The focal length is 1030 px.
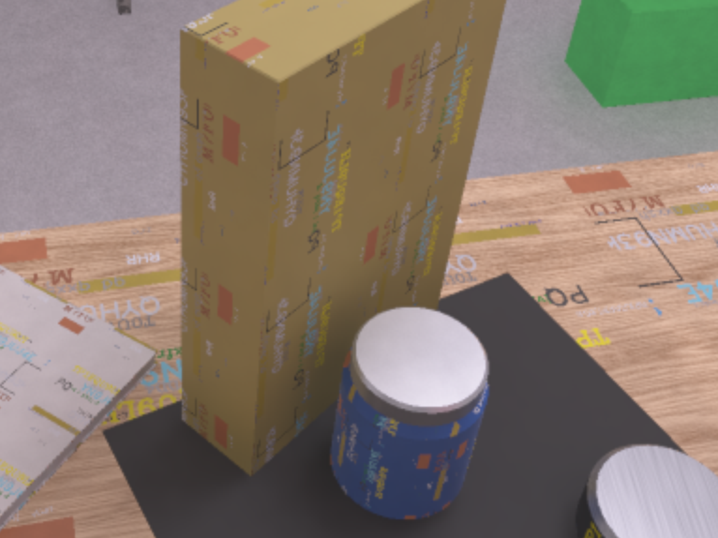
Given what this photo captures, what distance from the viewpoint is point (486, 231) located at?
781 mm

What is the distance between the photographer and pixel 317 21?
449 millimetres

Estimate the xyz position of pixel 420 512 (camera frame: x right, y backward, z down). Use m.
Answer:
(0.034, -0.585, 0.134)

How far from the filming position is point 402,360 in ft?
1.795

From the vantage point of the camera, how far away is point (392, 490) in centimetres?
56.9

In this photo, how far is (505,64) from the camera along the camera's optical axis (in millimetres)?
2710

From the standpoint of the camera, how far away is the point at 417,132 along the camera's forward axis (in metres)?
0.543

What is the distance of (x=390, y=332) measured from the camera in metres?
0.560

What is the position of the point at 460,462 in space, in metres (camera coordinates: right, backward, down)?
(0.054, -0.569, 0.103)

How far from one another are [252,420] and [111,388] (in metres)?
0.105

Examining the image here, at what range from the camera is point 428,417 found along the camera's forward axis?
530 mm

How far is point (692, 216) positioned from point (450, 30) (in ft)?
1.251

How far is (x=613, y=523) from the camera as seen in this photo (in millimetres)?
568

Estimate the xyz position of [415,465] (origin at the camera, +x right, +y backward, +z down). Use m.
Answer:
(0.029, -0.553, 0.102)
